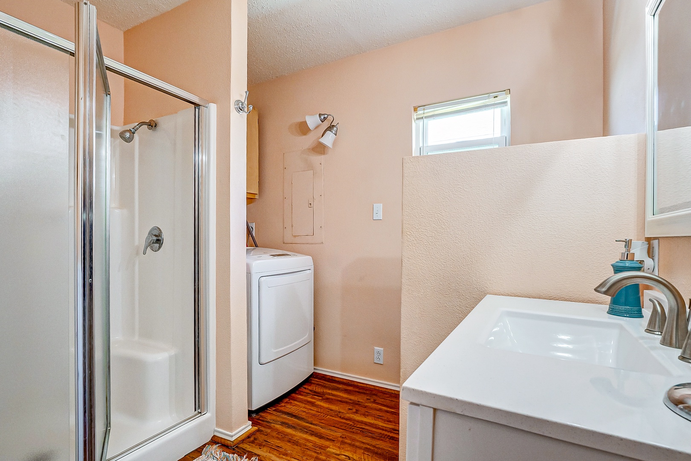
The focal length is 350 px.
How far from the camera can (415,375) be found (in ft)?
1.85

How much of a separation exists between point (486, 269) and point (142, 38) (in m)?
2.47

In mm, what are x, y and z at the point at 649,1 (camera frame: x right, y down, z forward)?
(886, -667, 1011)

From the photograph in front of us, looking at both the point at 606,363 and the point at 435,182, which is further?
the point at 435,182

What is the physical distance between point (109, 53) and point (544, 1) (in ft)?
8.82

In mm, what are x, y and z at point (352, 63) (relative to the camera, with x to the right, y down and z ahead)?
(50, -1232, 2559)

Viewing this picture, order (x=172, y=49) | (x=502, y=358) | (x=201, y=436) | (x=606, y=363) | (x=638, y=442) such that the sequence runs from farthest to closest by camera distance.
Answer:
(x=172, y=49) → (x=201, y=436) → (x=606, y=363) → (x=502, y=358) → (x=638, y=442)

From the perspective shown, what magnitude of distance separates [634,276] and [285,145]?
2511 mm

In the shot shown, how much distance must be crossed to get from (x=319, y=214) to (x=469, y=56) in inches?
57.6

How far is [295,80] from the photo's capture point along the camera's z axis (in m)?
2.80

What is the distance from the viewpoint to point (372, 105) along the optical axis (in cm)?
248

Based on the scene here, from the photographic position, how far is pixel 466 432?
1.64 ft

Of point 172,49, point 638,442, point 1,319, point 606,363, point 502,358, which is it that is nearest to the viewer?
point 638,442

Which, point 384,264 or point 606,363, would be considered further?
point 384,264

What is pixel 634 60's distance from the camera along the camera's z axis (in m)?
1.24

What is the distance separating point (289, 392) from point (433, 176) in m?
1.75

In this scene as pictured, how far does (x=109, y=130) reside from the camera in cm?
99

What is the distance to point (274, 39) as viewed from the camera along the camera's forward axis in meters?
2.33

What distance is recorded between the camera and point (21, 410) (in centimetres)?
125

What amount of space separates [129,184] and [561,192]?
1.95 m

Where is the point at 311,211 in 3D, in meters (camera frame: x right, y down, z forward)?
(-0.27, -0.15, 2.71)

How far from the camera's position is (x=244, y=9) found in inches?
72.5

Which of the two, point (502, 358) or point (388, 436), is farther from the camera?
point (388, 436)
